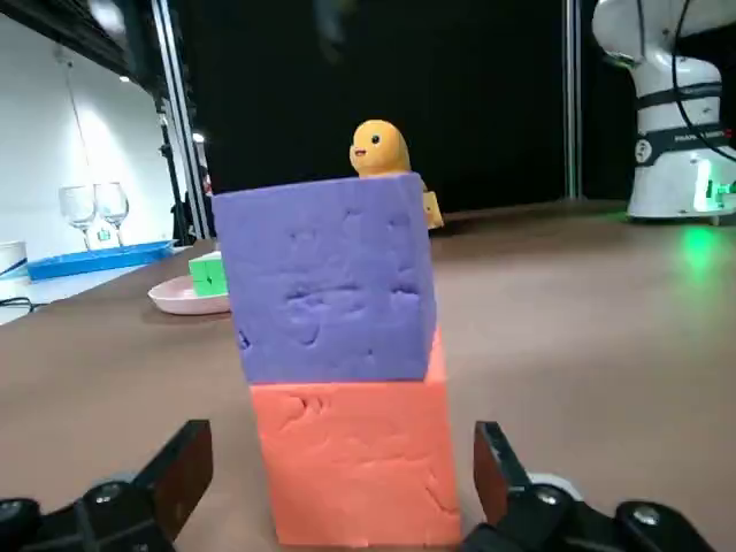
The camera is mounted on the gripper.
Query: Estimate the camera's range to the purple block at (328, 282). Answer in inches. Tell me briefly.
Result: 5.2 inches from the camera.
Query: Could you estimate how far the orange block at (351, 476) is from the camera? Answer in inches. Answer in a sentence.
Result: It's 5.7 inches away.
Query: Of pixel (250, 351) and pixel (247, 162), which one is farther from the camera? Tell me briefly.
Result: Pixel (247, 162), I'd say.
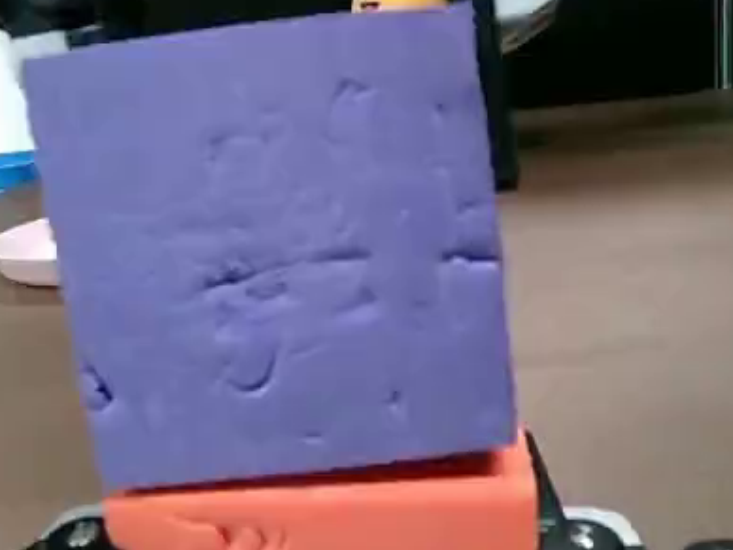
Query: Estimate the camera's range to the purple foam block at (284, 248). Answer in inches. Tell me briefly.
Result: 3.7 inches from the camera.
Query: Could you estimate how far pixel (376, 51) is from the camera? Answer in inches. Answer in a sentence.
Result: It's 3.5 inches away.
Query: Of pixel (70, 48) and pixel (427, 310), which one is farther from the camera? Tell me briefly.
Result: Pixel (70, 48), I'd say.
